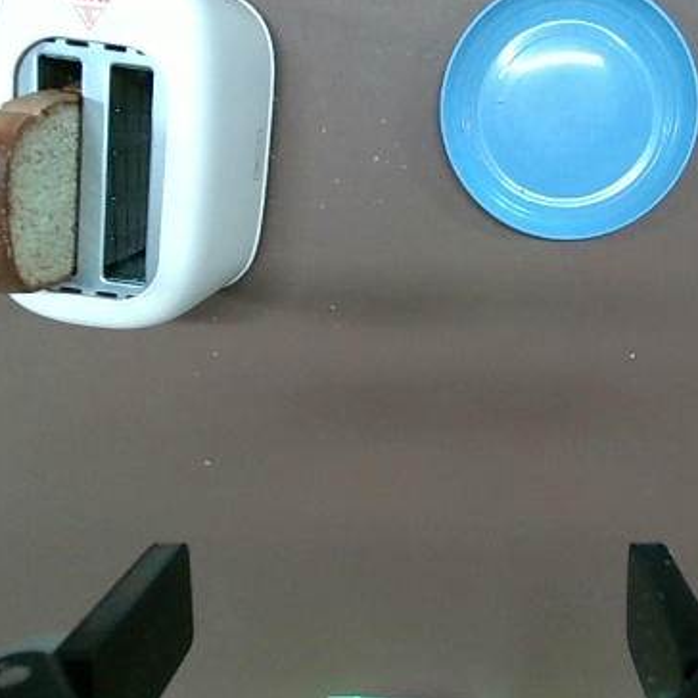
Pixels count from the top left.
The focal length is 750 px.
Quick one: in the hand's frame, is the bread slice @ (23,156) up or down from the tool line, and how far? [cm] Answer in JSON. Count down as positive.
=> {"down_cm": -10.6}
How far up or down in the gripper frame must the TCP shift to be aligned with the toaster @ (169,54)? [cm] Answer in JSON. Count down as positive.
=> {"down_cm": -16.7}
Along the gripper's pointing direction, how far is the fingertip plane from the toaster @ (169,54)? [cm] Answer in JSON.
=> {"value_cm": 27.3}
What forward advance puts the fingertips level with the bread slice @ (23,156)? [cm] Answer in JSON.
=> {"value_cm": 22.3}
